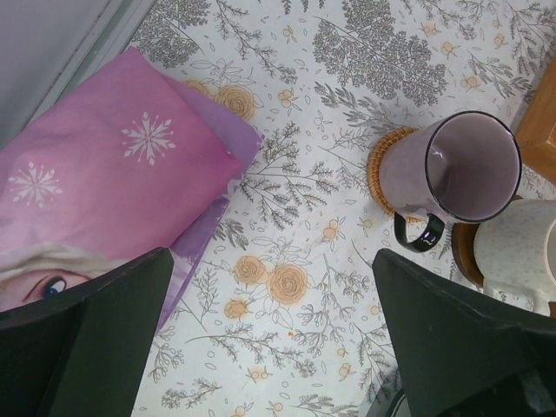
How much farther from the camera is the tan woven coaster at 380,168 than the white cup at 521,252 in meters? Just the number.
0.053

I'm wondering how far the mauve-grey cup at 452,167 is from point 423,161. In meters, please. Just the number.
0.106

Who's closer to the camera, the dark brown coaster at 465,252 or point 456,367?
point 456,367

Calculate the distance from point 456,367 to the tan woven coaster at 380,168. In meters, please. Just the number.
0.276

